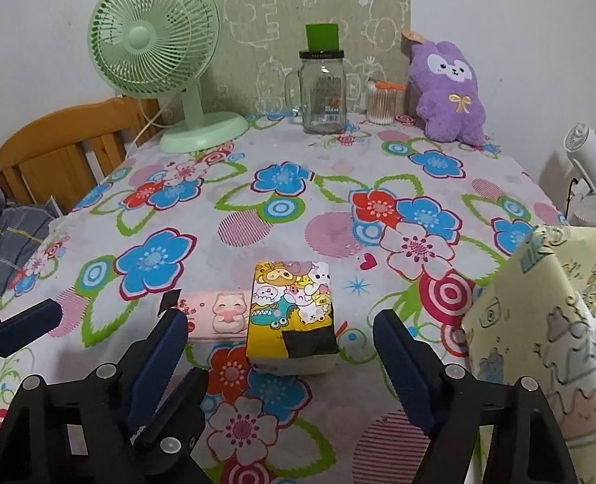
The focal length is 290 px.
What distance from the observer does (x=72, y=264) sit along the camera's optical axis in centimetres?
24.3

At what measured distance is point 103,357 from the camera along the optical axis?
6.52 inches

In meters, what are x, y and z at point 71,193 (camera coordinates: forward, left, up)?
(0.696, 0.724, 0.155)

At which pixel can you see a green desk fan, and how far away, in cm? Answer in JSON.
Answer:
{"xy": [171, 73], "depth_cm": 32.9}

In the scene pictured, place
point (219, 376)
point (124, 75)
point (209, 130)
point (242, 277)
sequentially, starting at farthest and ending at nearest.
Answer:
point (209, 130) → point (124, 75) → point (242, 277) → point (219, 376)

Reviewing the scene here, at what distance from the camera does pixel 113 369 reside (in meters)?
0.066

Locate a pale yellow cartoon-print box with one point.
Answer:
(561, 314)

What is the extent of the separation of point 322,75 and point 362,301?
0.347m

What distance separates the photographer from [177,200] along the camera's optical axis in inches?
12.70

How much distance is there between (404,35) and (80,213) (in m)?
0.634

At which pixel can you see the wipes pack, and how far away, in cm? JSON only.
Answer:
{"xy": [218, 314], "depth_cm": 18.7}

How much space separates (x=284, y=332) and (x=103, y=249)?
23.2 cm

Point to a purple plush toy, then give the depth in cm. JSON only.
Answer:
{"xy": [452, 92], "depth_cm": 38.2}

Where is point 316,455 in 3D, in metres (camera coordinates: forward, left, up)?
(0.123, -0.012, -0.115)

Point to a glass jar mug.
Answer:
[322, 92]

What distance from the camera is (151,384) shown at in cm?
7.3

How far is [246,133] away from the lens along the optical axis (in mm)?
482

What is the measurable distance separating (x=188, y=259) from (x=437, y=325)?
0.692 feet

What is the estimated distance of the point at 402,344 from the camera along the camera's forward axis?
0.089 m

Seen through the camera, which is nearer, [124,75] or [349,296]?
[349,296]

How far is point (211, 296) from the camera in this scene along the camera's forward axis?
7.84 inches

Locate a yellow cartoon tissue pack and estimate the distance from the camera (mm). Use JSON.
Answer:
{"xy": [292, 314], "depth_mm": 164}

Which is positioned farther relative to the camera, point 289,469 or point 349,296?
point 349,296
